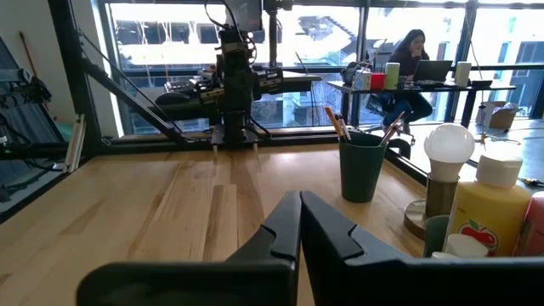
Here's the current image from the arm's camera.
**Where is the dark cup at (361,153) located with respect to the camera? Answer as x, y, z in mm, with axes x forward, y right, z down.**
(436, 133, 1)

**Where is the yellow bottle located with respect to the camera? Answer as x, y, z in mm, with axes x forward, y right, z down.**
(213, 168, 38)

